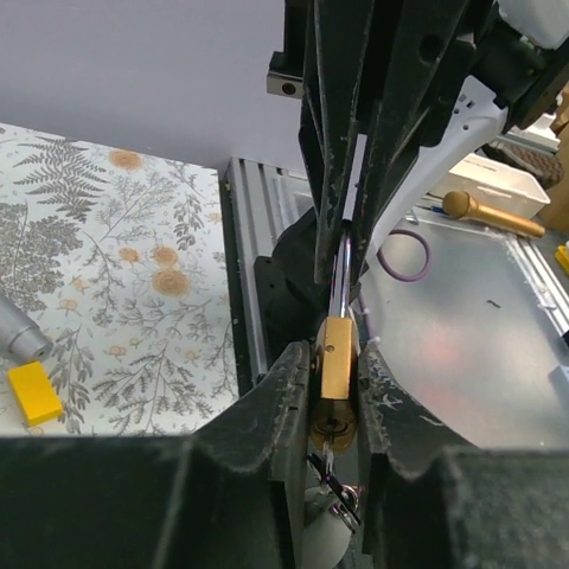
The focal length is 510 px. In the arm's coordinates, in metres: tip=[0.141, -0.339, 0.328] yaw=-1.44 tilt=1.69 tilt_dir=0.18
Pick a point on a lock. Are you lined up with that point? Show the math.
Lock: at (336, 362)
Where the gripper would land if lowered straight down: (331, 354)
Error right in the picture ≈ -0.004 m
Error up in the picture ≈ -0.015 m
Picture right, in the arm's axes = (cos(yaw), sin(yaw)) = (cos(-1.44), sin(-1.44)) = (0.130, -0.991)
Picture up, in the arm's axes = (-sin(yaw), cos(yaw)) = (0.991, 0.130)
Move = error right × picture right + error up × picture up = -0.004 × (0.130, -0.991) + (-0.015) × (0.991, 0.130) = (-0.015, 0.002) m
Goal = tip + move = (0.141, -0.339) + (-0.015, 0.002) = (0.126, -0.337) m
Distance to move = √((-0.015)² + 0.002²) = 0.015 m
Lined up (within 0.02 m)? 0.015 < 0.02, so yes
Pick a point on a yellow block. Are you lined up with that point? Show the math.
Yellow block: at (33, 391)
Where the gripper would land if lowered straight down: (331, 354)
Error right in the picture ≈ -0.141 m
Error up in the picture ≈ 0.148 m, after correcting for the viewing angle (in raw pixels, the point is below the landing spot)
Picture right, in the arm's axes = (cos(yaw), sin(yaw)) = (cos(-1.44), sin(-1.44)) = (0.130, -0.991)
Picture up, in the arm's axes = (-sin(yaw), cos(yaw)) = (0.991, 0.130)
Move = error right × picture right + error up × picture up = -0.141 × (0.130, -0.991) + 0.148 × (0.991, 0.130) = (0.128, 0.159) m
Goal = tip + move = (0.141, -0.339) + (0.128, 0.159) = (0.269, -0.180) m
Distance to move = √(0.128² + 0.159²) = 0.204 m
Lined up (within 0.02 m)? 0.204 ≥ 0.02, so no
